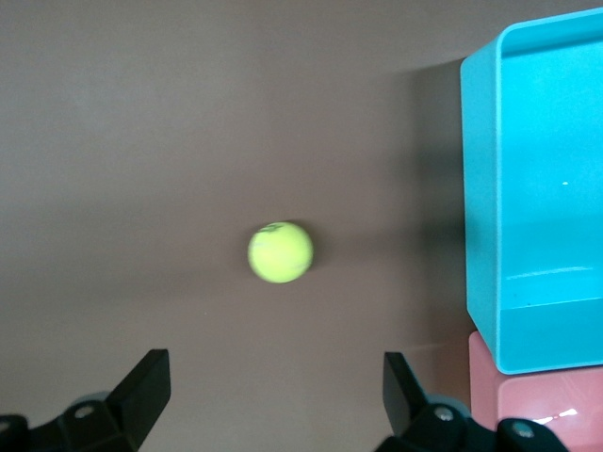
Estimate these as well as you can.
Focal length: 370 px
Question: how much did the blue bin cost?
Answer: i can't tell its price from the photo.

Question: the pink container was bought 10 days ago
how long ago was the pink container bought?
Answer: 10 days ago

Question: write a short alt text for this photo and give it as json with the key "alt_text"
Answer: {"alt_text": "a tennis ball on a plain surface beside a blue bin and a pink container, with black gripper fingers at the bottom edge"}

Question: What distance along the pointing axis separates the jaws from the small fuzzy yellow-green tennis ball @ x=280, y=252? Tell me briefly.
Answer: Around 8.9 inches to go.

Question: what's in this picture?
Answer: a bright yellow-green ball sits on a grayish-brown surface, with a blue bin and a glossy pink container on the right and two black gripper fingers at the bottom.

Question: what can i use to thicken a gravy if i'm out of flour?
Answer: a cornstarch slurry

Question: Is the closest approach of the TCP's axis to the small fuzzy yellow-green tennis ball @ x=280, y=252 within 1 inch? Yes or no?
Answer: yes

